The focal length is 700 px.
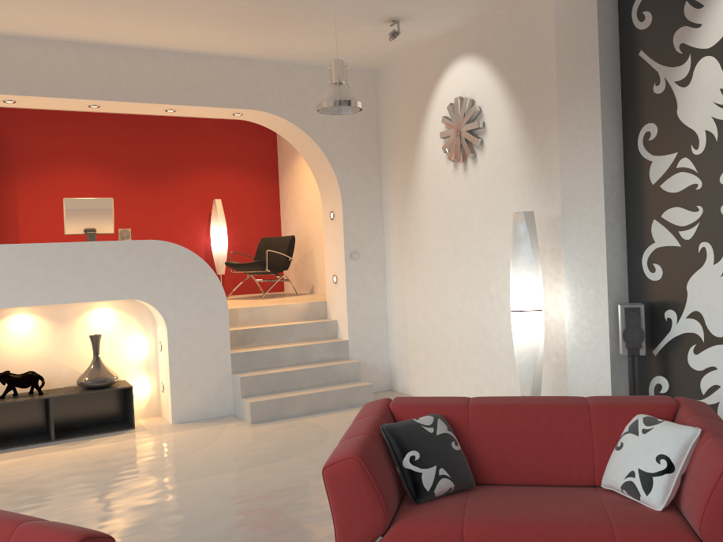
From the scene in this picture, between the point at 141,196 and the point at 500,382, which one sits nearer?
the point at 500,382

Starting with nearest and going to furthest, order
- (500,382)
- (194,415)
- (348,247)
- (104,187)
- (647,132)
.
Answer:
(647,132)
(500,382)
(194,415)
(348,247)
(104,187)

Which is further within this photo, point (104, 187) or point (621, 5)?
point (104, 187)

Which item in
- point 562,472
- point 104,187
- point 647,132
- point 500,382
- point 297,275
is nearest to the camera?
point 562,472

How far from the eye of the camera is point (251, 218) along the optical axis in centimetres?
1011

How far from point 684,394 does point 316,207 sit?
5.70 metres

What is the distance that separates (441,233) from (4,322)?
4.09 metres

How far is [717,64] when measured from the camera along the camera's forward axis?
13.6 ft

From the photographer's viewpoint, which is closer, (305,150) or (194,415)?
(194,415)

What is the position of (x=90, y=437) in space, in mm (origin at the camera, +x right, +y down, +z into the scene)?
(-2406, 1478, 6243)

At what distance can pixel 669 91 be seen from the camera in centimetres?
443

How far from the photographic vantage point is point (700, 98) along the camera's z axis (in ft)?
13.9

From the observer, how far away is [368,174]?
7.60 m

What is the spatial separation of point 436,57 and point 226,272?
4681 millimetres

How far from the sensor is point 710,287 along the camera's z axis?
168 inches

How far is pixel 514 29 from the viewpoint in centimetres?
568

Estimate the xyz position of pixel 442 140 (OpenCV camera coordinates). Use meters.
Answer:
(0.77, -1.24, 6.64)

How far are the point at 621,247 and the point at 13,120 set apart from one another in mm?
7396

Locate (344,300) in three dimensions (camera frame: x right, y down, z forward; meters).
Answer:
(-0.18, 0.31, 7.52)

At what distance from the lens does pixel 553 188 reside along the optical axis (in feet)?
17.7

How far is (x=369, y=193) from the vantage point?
761 cm

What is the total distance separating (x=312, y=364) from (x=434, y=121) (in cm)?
274

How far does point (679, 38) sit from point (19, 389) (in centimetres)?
605
